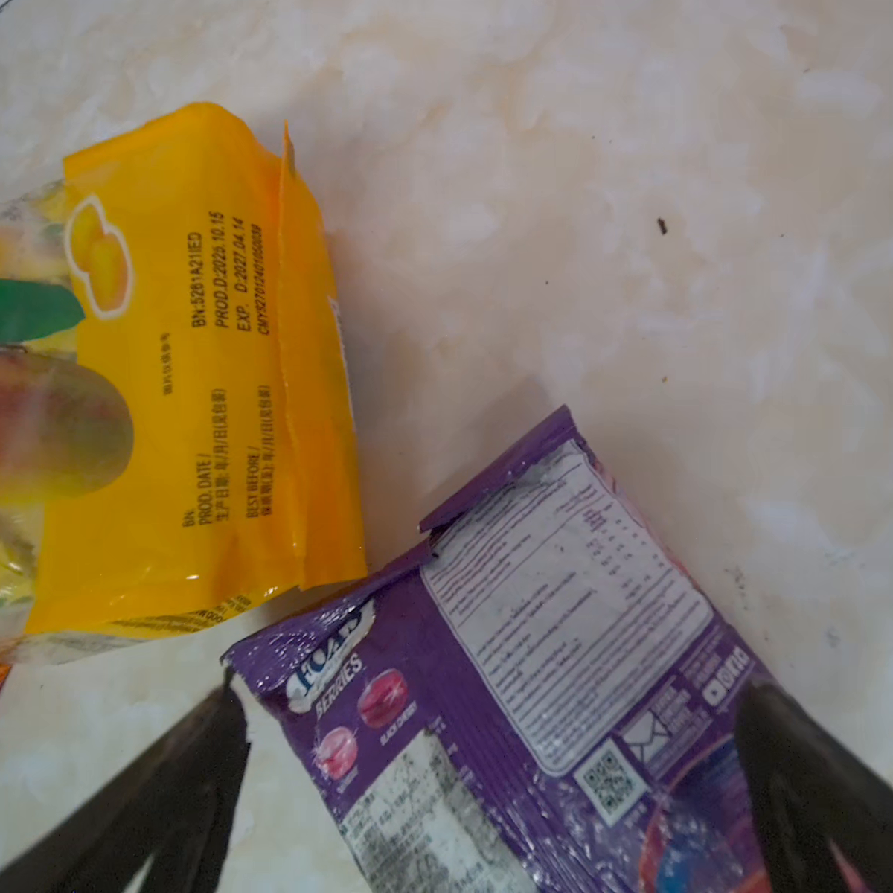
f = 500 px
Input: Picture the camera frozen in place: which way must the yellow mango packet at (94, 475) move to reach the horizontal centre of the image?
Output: right
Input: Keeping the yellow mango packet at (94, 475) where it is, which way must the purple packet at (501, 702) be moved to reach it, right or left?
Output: left
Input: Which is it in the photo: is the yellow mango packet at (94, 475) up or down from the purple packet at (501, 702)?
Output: up
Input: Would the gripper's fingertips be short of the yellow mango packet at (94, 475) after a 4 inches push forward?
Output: no
